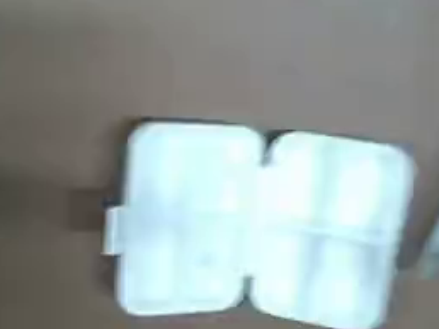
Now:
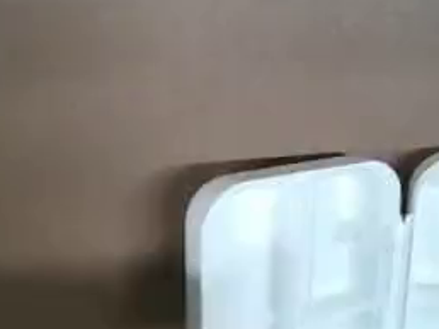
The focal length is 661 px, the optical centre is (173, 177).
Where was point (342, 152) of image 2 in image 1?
[230, 122]
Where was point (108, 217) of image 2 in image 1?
[84, 141]
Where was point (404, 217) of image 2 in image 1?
[265, 165]
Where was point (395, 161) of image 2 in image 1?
[265, 132]
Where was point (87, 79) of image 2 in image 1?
[80, 59]
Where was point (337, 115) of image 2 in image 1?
[228, 98]
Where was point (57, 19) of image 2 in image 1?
[67, 23]
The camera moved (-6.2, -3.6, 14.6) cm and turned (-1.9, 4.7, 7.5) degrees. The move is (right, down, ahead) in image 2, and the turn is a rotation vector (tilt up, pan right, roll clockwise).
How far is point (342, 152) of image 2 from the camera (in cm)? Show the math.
In image 1: (230, 122)
Lens distortion: small
With the camera's turn undone = (230, 122) rotated by (1.9, -4.7, -7.5) degrees = (167, 97)
Disparity in x = 167 - 342 = -175 px
Pixels from centre = 167 - 173 = -6 px
Depth = (focal length · move right - pixels from centre · move ahead) / disparity = (661 · (-6.2) - (-6) · 14.6) / (-175) = (-4098.2 - (-87.6)) / (-175) = -4010.6 / (-175) = 22.9 cm
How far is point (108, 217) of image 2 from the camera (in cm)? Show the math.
In image 1: (84, 141)
Lens distortion: small
With the camera's turn undone = (84, 141) rotated by (1.9, -4.7, -7.5) degrees = (22, 134)
Disparity in x = 22 - 108 = -86 px
Pixels from centre = 22 - 173 = -151 px
Depth = (focal length · move right - pixels from centre · move ahead) / disparity = (661 · (-6.2) - (-151) · 14.6) / (-86) = (-4098.2 - (-2204.6)) / (-86) = -1893.6 / (-86) = 22.0 cm
